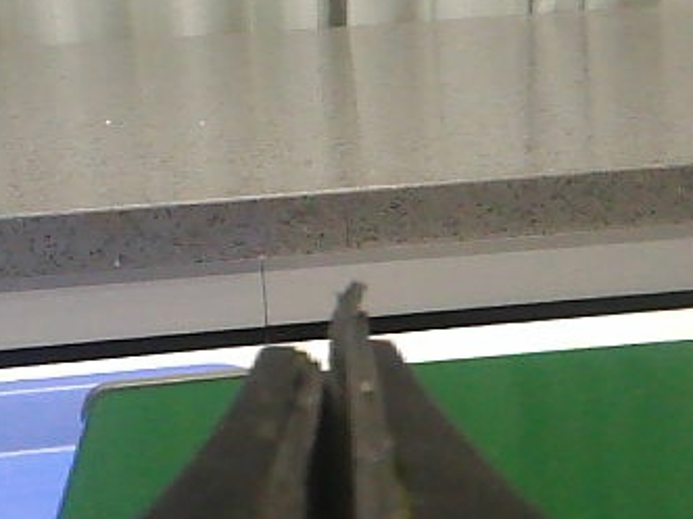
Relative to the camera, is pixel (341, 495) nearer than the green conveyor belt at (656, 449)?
yes

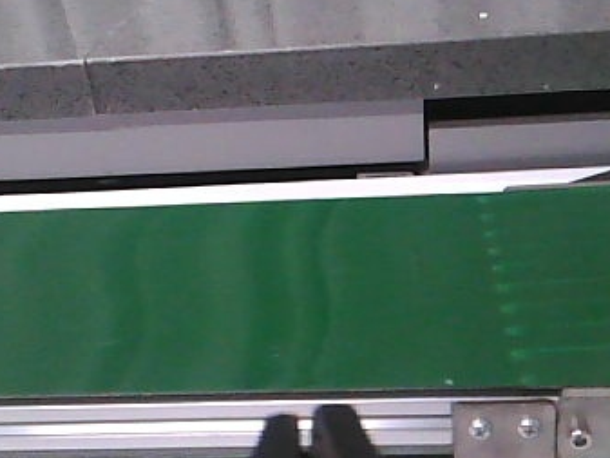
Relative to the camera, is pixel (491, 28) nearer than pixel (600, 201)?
no

